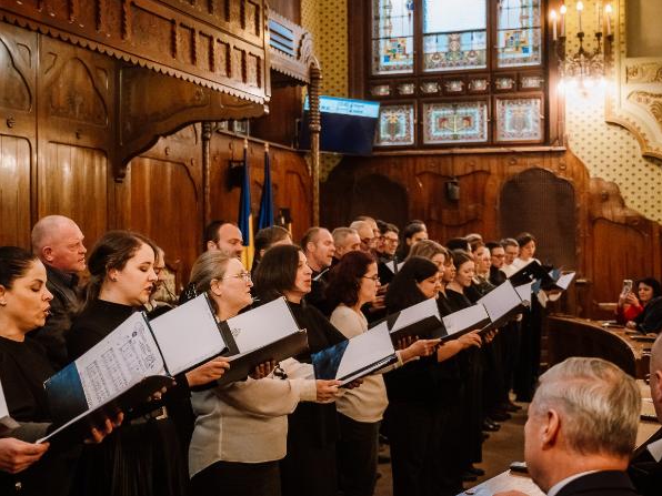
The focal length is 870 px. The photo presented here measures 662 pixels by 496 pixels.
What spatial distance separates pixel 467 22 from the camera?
42.8ft

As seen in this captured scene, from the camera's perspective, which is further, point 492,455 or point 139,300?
point 492,455

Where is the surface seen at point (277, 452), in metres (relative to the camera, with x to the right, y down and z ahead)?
(-0.21, 0.79, 3.38)

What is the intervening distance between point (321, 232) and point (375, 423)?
5.06ft

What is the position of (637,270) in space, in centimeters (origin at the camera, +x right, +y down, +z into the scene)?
(429, 31, 1246)

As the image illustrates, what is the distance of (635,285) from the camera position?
40.2ft

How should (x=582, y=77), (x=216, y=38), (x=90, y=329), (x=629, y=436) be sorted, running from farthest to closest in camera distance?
(x=582, y=77) > (x=216, y=38) > (x=90, y=329) > (x=629, y=436)

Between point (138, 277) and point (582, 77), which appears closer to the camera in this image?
point (138, 277)

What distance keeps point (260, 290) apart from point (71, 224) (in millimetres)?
930

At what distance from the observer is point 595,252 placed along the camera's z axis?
12622 mm

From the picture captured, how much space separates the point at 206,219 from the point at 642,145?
7.07 m

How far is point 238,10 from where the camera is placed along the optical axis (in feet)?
21.1

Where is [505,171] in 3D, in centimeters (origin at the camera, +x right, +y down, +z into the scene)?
(254, -112, 1285)

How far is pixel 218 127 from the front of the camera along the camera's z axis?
29.5 feet

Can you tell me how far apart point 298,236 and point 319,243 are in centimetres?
646

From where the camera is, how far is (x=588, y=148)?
12.7 meters

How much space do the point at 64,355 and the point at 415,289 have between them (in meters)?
2.33

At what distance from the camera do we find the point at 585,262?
1266cm

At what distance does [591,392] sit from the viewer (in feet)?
6.16

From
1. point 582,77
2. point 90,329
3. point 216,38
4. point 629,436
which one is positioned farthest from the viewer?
point 582,77

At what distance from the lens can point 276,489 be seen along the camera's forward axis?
340 cm

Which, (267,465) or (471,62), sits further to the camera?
(471,62)

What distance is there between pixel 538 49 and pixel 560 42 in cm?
40
